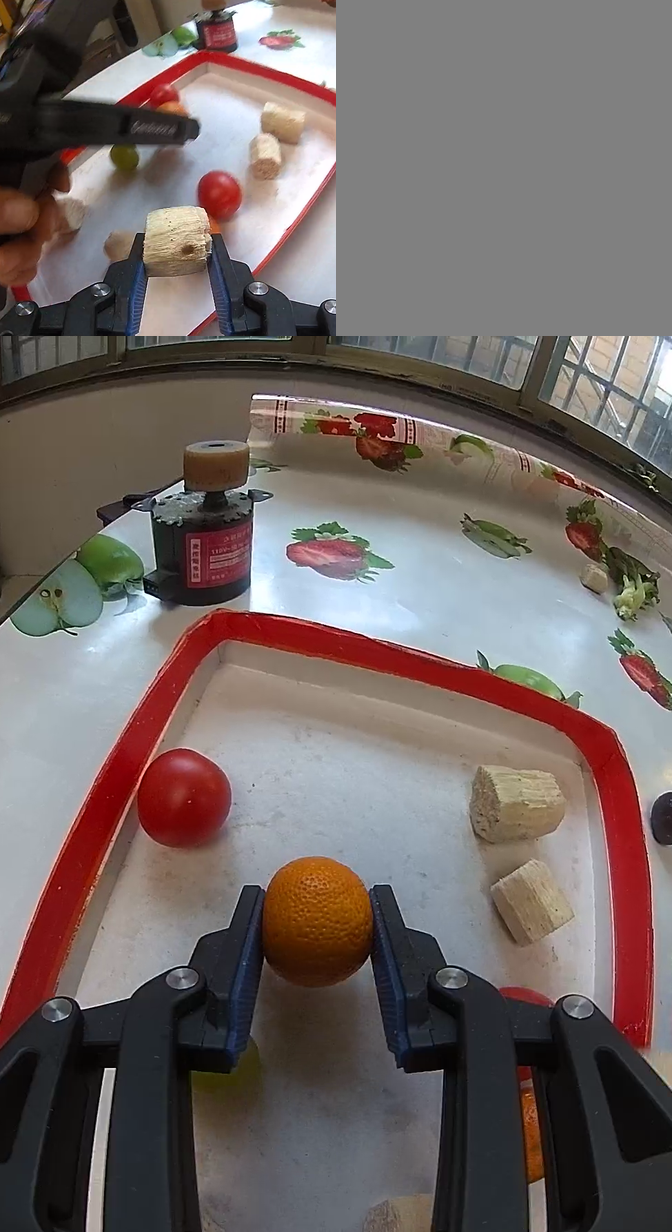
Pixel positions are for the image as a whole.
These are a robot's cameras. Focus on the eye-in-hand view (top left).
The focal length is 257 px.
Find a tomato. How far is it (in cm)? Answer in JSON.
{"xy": [219, 195], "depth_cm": 16.3}
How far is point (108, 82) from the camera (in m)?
0.335
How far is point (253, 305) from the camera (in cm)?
7.1
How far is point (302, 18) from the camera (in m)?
0.380
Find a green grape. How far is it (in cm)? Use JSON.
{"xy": [125, 157], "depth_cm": 21.8}
